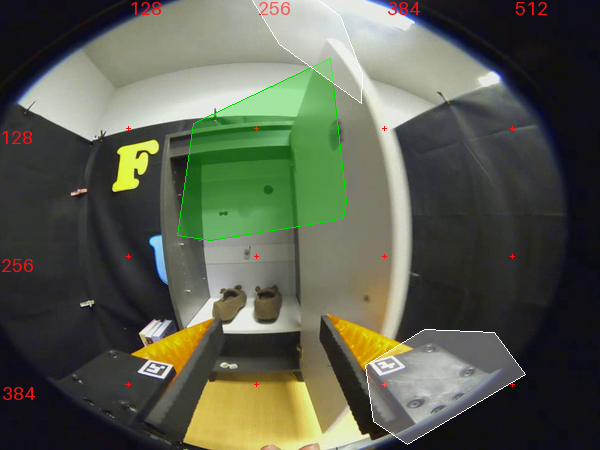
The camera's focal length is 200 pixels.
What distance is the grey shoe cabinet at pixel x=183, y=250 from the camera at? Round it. Roughly 54 cm.
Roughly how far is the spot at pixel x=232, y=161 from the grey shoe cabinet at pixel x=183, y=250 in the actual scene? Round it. That's roughly 43 cm.
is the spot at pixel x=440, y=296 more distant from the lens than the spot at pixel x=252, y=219 Yes
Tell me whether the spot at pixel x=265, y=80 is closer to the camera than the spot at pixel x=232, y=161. No
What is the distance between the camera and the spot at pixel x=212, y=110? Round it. It's roughly 96 cm from the lens.
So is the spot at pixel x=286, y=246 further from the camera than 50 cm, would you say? Yes
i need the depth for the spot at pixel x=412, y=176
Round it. The spot at pixel x=412, y=176 sits about 116 cm away.
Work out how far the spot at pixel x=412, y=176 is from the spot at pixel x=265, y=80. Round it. approx 121 cm
